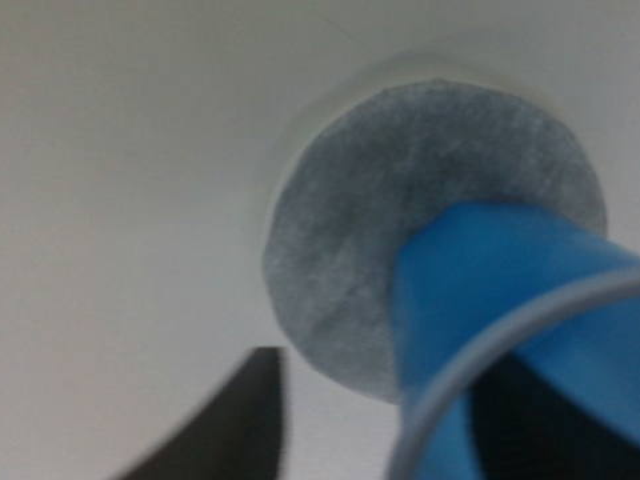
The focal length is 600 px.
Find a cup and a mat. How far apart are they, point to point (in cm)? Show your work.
Cup: pixel (551, 320), depth ≈ 15.9 cm
Mat: pixel (378, 200), depth ≈ 14.5 cm
Difference across the image ≈ 5.5 cm
Depth difference = 15.9 - 14.5 = 1.4 cm
Total distance = √(difference across the image² + depth difference²) = √(5.5² + 1.4²) = 5.7 cm
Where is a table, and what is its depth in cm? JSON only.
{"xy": [86, 188], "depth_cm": 14.1}
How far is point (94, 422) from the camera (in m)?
0.163
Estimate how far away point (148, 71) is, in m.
0.133
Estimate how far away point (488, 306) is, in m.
0.155
